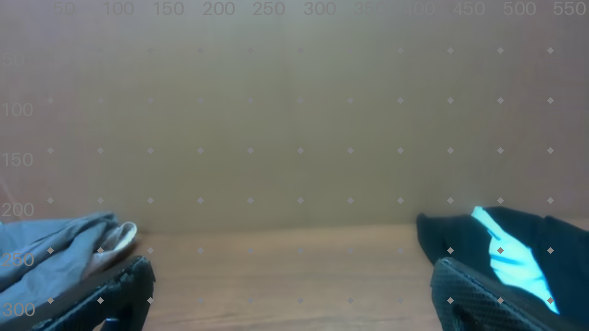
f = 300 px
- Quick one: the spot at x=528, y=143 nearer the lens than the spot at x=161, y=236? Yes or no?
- Yes
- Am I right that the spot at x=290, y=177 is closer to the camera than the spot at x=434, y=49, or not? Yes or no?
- No
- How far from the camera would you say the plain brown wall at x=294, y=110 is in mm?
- That's 629 mm.
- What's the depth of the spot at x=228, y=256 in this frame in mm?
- Around 642 mm.
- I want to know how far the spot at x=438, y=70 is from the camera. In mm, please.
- It's roughly 567 mm from the lens.
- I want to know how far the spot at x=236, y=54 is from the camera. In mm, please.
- The depth is 602 mm.
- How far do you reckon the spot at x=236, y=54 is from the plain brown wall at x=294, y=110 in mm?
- Estimated: 162 mm.
